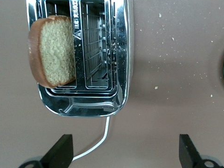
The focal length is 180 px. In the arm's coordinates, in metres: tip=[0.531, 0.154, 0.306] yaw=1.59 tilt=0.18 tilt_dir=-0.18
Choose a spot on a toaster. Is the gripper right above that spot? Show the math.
Toaster: at (120, 26)
Going straight down, the gripper lands at: (137, 62)
Gap right in the image: about -0.017 m
Gap up in the image: about 0.095 m
Image right, in the arm's axes = (cos(yaw), sin(yaw)) = (cos(1.59), sin(1.59)) = (-0.019, 1.000)
Image up, in the arm's axes = (-sin(yaw), cos(yaw)) = (-1.000, -0.019)
Move = gap right * image right + gap up * image up = -0.017 * (-0.019, 1.000) + 0.095 * (-1.000, -0.019) = (-0.095, -0.019) m
Goal = tip + move = (0.531, 0.154) + (-0.095, -0.019) = (0.436, 0.135) m
Length of the move = sqrt((-0.095)^2 + (-0.019)^2) = 0.097 m
Lined up (within 0.02 m)? 0.097 >= 0.02, so no
